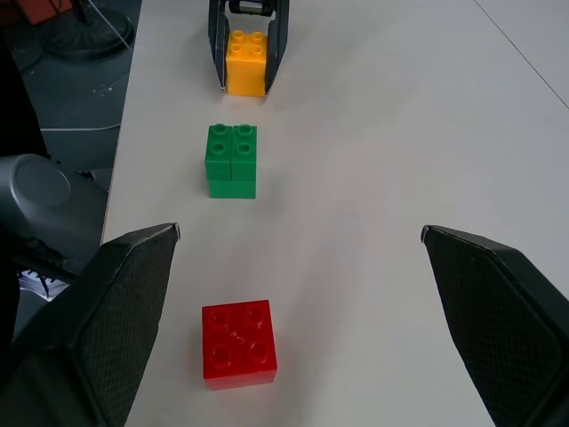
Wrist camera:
Operator: Which is the more faraway one, pixel (x=140, y=337) or pixel (x=360, y=347)?
Robot: pixel (x=360, y=347)
Operator: Any idea how far pixel (x=140, y=337) is from pixel (x=203, y=80)? A rough figure will do.
Robot: about 0.27 m
Operator: Let me check the distance from pixel (x=166, y=202) to pixel (x=360, y=347). A rough figure will do.
Robot: about 0.15 m
